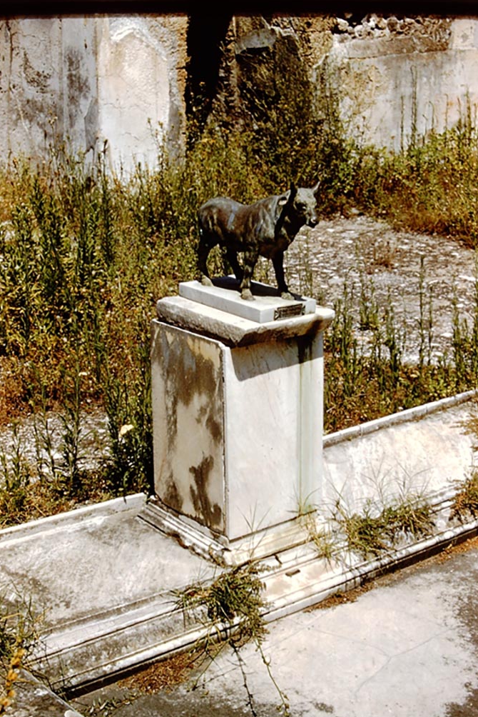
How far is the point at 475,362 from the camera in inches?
201

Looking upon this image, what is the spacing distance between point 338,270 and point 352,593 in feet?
13.2

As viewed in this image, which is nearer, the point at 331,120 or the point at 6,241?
the point at 6,241

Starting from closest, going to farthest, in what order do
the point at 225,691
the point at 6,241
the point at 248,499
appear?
the point at 225,691 < the point at 248,499 < the point at 6,241

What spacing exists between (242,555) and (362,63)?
22.8 feet

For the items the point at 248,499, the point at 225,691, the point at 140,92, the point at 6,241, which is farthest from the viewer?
the point at 140,92

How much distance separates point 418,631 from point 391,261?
15.1ft

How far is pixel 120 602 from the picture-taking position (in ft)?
10.4

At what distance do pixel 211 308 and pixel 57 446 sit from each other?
1459 millimetres

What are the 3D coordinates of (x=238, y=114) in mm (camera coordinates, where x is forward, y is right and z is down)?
(9306, -4, -2605)

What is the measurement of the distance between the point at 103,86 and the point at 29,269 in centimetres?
275

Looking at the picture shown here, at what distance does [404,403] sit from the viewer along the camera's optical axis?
4.91 meters

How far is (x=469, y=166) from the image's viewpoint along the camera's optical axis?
8364 mm

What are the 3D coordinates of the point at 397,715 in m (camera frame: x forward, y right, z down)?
(2.78, 0.50, 1.14)

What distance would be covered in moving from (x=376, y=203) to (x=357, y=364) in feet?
12.7

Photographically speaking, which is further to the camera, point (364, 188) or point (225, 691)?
point (364, 188)

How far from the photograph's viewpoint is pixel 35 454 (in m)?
4.45

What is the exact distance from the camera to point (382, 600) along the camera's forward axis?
3.49 metres

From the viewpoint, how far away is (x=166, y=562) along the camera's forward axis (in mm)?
3414

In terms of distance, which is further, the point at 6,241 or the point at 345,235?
the point at 345,235

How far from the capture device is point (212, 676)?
9.80 feet

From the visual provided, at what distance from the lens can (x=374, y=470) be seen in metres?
4.19

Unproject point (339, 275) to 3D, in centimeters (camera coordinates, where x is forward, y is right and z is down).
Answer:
(705, 82, -67)
